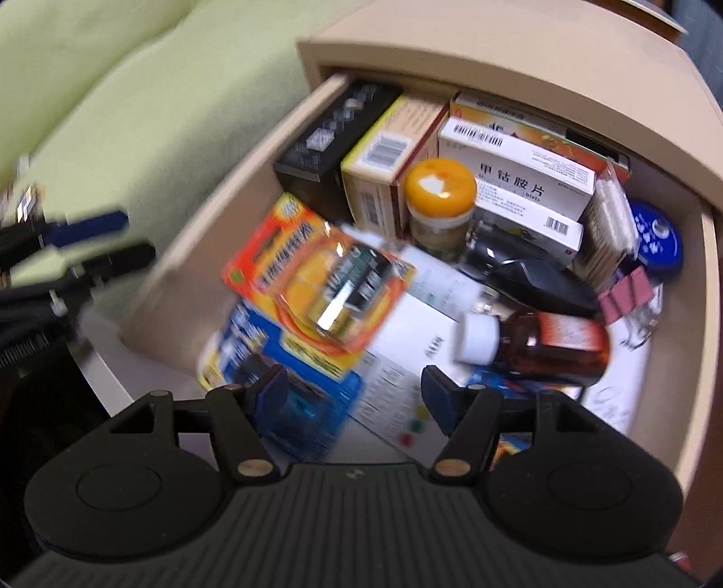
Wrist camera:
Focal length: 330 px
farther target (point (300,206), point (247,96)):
Point (247,96).
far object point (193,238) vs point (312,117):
Point (312,117).
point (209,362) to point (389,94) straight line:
26 cm.
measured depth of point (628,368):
18 cm.
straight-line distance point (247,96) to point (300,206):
25 cm.
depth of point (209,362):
24 cm.
